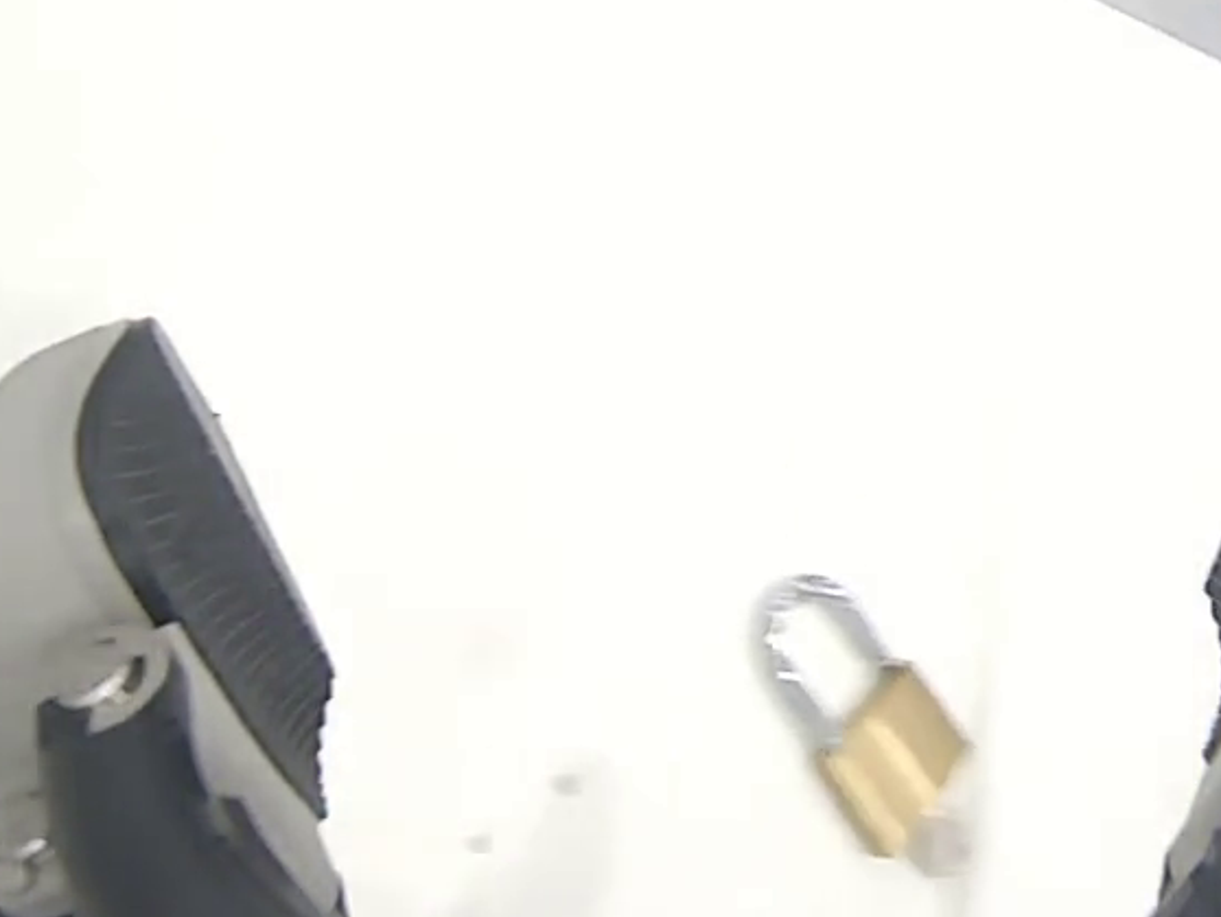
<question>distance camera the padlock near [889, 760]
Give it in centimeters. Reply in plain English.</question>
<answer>Seen from the camera, the padlock near [889, 760] lies at a depth of 29.9 centimeters.</answer>
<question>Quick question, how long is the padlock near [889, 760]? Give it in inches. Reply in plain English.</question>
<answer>Physically, the padlock near [889, 760] is about 3.7 inches in length.</answer>
